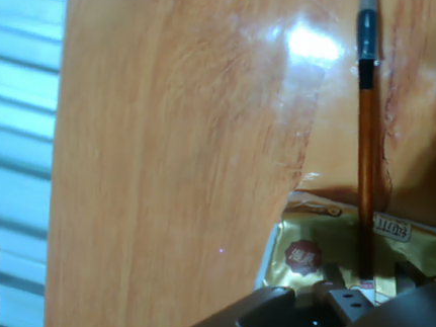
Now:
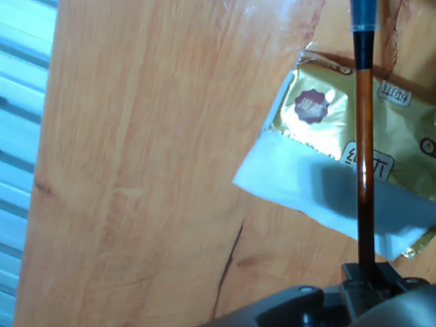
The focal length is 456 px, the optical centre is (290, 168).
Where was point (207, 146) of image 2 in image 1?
[210, 300]
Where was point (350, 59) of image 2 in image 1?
[343, 193]
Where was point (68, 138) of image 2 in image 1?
[71, 308]
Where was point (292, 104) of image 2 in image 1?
[283, 257]
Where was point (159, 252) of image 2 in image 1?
out of view
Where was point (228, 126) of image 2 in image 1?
[228, 276]
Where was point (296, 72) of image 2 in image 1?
[282, 225]
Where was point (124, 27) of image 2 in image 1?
[116, 193]
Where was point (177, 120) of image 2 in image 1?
[176, 277]
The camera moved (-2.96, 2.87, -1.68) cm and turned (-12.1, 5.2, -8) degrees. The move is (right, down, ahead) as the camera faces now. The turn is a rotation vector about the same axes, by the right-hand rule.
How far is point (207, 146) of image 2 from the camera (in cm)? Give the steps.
Match in image 1: (210, 300)
Lens distortion: small
Without the rotation = (210, 300) rotated by (12.1, -5.2, 8) degrees = (159, 187)
Disparity in x = 159 − 207 = -48 px
Pixels from centre = 159 − 290 = -131 px
Depth = (focal length × move right − pixels from centre × move ahead) / disparity = (456 × (-2.96) − (-131) × (-1.68)) / (-48) = (-1349.76 − 220.08) / (-48) = -1569.84 / (-48) = 32.7 cm
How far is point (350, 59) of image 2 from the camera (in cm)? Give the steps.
Match in image 1: (343, 193)
Lens distortion: small
Without the rotation = (343, 193) rotated by (12.1, -5.2, 8) degrees = (304, 101)
Disparity in x = 304 − 350 = -46 px
Pixels from centre = 304 − 290 = 14 px
Depth = (focal length × move right − pixels from centre × move ahead) / disparity = (456 × (-2.96) − 14 × (-1.68)) / (-46) = (-1349.76 − (-23.52)) / (-46) = -1326.24 / (-46) = 28.8 cm
